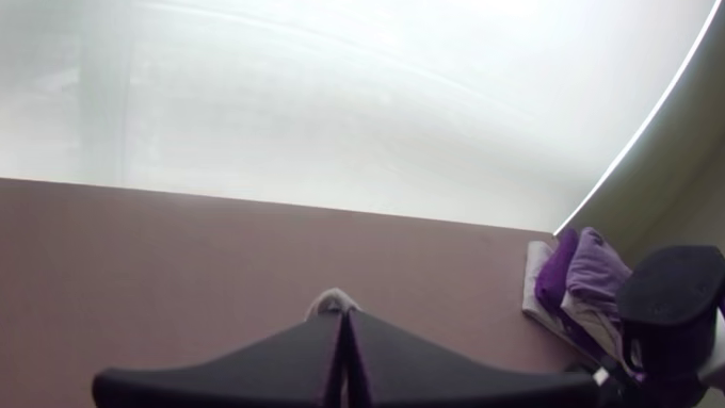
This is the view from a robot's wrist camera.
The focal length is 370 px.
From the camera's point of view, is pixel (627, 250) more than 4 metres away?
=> no
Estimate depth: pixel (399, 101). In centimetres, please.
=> Its depth is about 62.7 centimetres.
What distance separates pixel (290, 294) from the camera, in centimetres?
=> The depth is 41.4 centimetres.
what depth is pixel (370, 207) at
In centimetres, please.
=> Roughly 78.0 centimetres from the viewpoint.
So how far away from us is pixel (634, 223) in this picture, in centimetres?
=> Looks like 140.9 centimetres.
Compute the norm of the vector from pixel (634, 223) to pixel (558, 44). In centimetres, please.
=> They're about 126.2 centimetres apart.
